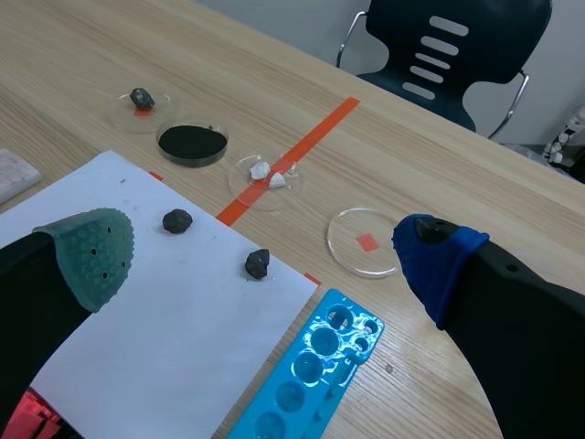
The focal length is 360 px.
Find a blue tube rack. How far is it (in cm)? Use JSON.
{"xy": [293, 406], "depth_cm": 22.8}
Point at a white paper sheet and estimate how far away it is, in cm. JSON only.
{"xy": [159, 365], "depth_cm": 29.4}
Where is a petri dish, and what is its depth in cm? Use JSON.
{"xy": [360, 232], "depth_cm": 41.0}
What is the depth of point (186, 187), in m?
0.414
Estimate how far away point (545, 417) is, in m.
0.068
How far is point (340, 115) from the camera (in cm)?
54.4
